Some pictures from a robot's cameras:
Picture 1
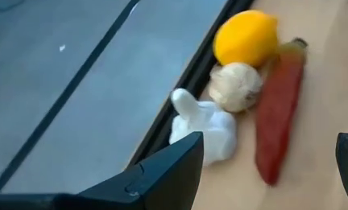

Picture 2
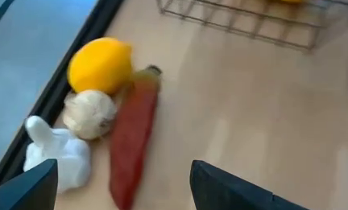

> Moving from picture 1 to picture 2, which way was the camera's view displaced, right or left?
Right.
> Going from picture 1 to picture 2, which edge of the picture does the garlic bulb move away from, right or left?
Right.
